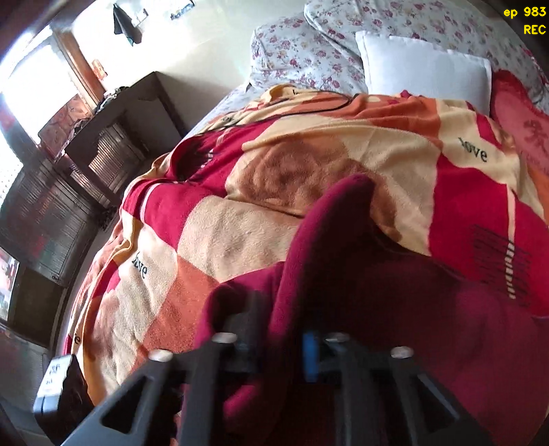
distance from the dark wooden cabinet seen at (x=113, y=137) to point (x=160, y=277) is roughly 223.4 centimeters
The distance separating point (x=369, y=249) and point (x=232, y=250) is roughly 12.0 centimeters.
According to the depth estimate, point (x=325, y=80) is 48.4 centimeters from the camera.
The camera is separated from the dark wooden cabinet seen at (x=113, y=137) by 146.4 centimeters.
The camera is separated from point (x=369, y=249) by 16.2 centimeters.
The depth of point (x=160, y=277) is 23.4 centimeters.
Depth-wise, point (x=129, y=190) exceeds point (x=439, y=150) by 12.3 centimeters.
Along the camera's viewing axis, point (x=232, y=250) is 19.1 centimeters out.
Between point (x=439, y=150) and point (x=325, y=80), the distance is 47.1 centimeters.
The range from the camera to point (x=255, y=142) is 24.8 centimeters.
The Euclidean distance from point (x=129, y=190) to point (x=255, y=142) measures 26.1 centimeters.
